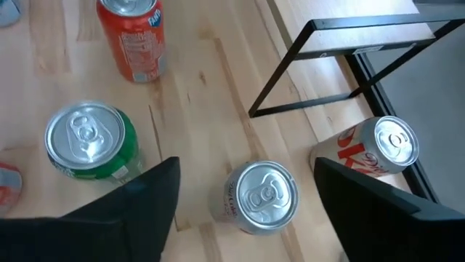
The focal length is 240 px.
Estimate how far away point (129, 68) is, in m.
0.29
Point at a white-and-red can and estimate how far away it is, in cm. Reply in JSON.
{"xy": [381, 148], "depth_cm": 23.6}
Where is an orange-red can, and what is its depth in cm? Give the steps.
Location: (134, 36)
Edge pixels: (108, 41), (164, 41)
Span in pixels = 164 − 108 = 56 px
Physical span ≈ 5.9 cm
Depth = focal length × physical span ÷ span in pixels = 240 × 5.9 ÷ 56 = 25.3 cm
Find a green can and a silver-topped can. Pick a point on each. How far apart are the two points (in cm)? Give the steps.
Green can: pixel (91, 142), depth ≈ 17.3 cm
Silver-topped can: pixel (258, 196), depth ≈ 18.9 cm
Difference across the image ≈ 13.3 cm
Depth difference = 18.9 − 17.3 = 1.6 cm
Distance = √(difference across the image² + depth difference²) = √(13.3² + 1.6²) = 13.4 cm
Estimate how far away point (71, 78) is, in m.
0.31
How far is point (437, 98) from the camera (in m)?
1.71
